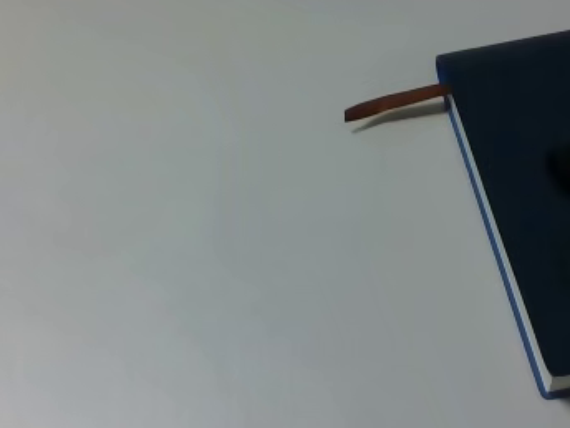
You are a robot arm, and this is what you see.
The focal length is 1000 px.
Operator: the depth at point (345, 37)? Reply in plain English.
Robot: Point (345, 37) appears at a camera distance of 460 millimetres.
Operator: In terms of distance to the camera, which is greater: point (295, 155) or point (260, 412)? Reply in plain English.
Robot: Out of point (295, 155) and point (260, 412), the one further from the camera is point (295, 155).
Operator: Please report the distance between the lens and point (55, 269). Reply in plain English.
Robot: Point (55, 269) is at a depth of 406 millimetres.
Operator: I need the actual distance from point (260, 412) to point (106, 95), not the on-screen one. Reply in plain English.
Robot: The estimated distance from point (106, 95) to point (260, 412) is 167 millimetres.
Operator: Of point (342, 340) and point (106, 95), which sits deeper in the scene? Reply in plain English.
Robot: Of the pair point (342, 340) and point (106, 95), the one farther out is point (106, 95).
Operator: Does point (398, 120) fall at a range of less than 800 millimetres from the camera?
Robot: Yep.
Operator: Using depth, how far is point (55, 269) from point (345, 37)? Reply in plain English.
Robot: distance from point (55, 269) to point (345, 37) is roughly 167 millimetres
